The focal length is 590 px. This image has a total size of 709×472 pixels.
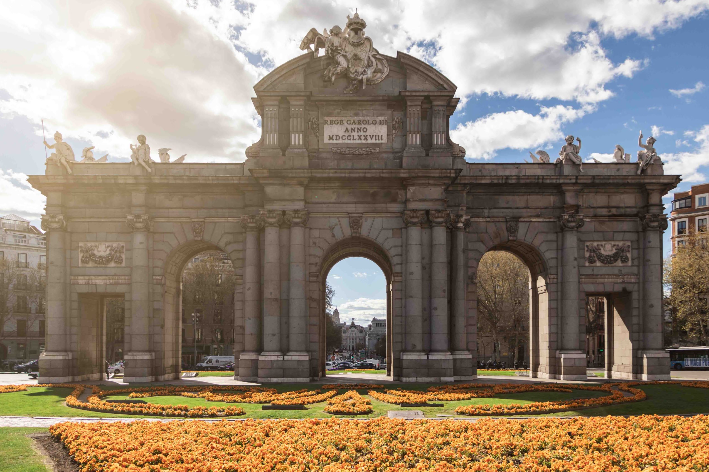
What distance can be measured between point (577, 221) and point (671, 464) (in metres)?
23.9

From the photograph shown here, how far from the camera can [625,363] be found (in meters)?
37.1

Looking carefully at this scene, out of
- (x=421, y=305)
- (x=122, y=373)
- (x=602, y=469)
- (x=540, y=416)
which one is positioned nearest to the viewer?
(x=602, y=469)

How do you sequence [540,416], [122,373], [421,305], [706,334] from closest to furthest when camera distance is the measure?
[540,416], [421,305], [122,373], [706,334]

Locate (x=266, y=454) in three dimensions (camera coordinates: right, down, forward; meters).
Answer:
(-2.18, 5.45, 14.56)

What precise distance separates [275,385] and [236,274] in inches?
308

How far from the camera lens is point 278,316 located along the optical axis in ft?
110

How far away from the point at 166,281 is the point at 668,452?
95.4 ft

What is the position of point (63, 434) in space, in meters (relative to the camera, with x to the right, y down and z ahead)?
(-8.52, 5.82, 17.13)

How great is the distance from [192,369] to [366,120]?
49.0 metres

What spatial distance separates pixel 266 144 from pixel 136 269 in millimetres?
10768

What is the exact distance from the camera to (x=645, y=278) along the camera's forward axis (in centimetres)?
3609

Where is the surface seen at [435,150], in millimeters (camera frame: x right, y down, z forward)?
(4732, -5018, 34122)

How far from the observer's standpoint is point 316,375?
33911 mm

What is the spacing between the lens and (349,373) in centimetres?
4379

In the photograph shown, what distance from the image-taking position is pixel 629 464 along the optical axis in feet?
45.0

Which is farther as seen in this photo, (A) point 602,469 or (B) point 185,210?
(B) point 185,210

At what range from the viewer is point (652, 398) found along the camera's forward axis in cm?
2589

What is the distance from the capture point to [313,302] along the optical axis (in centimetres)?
3485

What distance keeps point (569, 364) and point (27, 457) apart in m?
29.0

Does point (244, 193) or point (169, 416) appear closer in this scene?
point (169, 416)

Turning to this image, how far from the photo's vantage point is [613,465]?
1392 centimetres

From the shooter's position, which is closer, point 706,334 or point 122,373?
point 122,373
